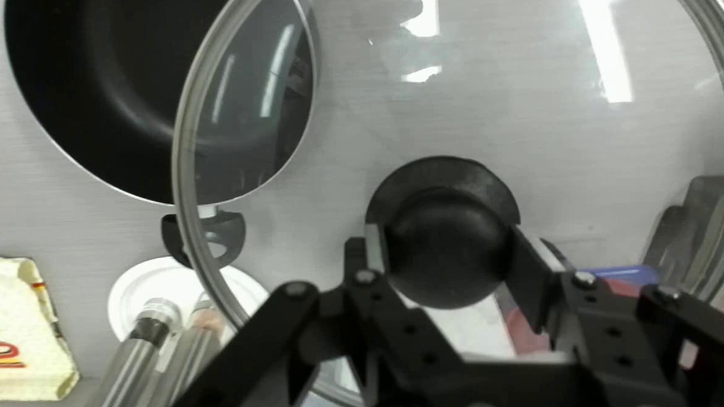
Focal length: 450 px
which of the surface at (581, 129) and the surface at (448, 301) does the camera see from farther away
the surface at (581, 129)
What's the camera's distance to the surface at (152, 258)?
58.7 centimeters
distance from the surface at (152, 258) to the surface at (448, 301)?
52.2 centimeters
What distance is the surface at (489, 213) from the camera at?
16.0 centimeters
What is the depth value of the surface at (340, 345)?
11.8 centimeters
